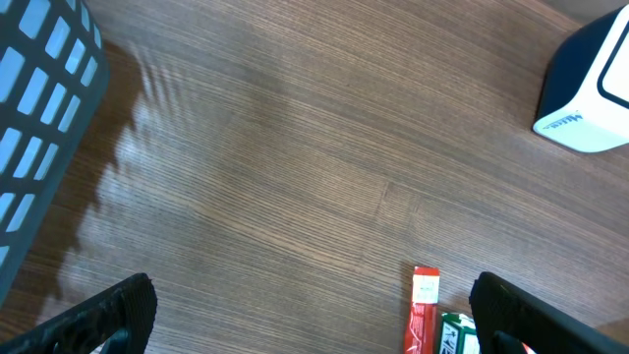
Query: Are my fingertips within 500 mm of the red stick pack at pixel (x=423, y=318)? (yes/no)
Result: yes
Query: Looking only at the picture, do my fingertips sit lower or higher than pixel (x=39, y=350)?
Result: The fingertips are higher in the picture.
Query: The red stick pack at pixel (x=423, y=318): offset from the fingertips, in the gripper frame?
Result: It's 0.102 m right, 0.178 m down and 0.140 m forward.
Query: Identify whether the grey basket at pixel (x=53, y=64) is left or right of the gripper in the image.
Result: Easy: left.
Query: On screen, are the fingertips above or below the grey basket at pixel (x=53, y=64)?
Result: The fingertips appear below the grey basket at pixel (x=53, y=64) in the picture.
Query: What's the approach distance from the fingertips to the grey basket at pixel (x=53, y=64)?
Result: 0.129 m along the approach axis.
